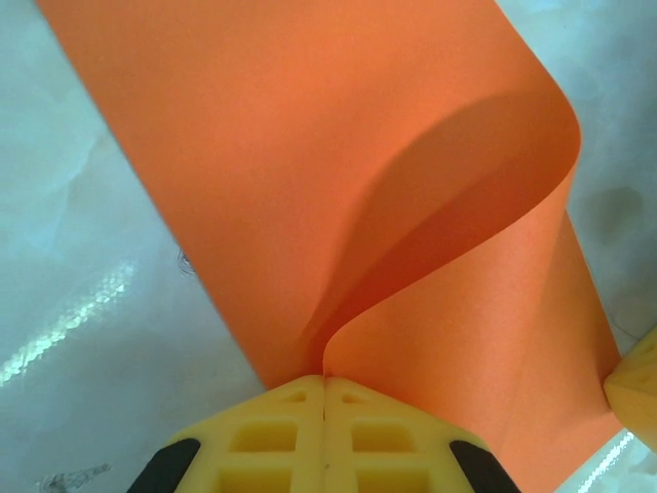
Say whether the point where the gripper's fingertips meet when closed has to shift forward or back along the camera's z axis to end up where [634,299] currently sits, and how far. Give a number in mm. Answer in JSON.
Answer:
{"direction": "forward", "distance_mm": 30}

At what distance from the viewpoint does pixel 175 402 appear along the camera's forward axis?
0.287 ft

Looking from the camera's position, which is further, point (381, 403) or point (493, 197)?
point (493, 197)

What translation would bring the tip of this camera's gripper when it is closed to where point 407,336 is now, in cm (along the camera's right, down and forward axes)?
(2.0, -1.3, 0.5)

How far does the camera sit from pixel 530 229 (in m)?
0.106

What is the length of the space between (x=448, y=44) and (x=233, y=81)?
0.174 feet

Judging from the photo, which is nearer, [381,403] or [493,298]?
[381,403]

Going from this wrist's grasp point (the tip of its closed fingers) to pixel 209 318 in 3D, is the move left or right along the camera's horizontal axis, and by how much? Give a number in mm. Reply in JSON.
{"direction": "left", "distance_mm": 25}

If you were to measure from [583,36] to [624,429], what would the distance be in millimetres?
121

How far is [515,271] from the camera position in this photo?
106 mm

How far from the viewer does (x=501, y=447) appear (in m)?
0.112

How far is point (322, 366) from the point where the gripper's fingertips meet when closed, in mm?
7

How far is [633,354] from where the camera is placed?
0.120 meters

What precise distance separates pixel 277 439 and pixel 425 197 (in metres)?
0.064

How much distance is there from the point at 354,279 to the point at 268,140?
1.47 inches

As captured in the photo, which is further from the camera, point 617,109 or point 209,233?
point 617,109

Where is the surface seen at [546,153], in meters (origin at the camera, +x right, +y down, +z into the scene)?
(0.061, -0.026, 0.108)

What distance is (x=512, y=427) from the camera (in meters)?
0.114

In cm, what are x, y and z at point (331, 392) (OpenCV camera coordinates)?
(0.2, 2.9, 8.1)

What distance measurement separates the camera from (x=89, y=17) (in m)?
0.076

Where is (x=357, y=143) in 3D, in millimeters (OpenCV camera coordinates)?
(8, -25, 93)

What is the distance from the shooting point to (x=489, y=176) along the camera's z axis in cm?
10.4

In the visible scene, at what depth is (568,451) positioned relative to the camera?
119 millimetres

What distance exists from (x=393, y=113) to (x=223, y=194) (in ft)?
0.144
